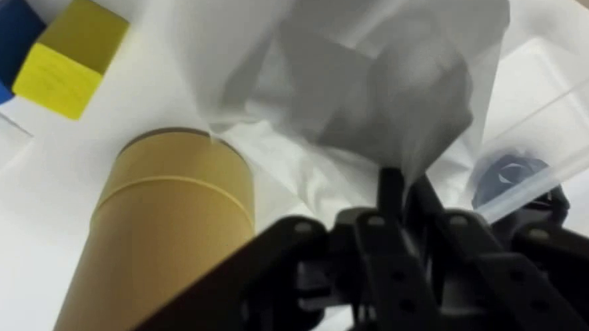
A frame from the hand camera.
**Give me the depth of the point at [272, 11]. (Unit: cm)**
25.6

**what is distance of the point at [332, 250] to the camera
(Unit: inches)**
4.8

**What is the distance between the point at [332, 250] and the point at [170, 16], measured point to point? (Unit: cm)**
18.2

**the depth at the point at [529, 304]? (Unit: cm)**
8.9

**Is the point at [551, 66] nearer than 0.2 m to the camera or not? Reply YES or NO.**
NO

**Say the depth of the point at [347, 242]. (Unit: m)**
0.126

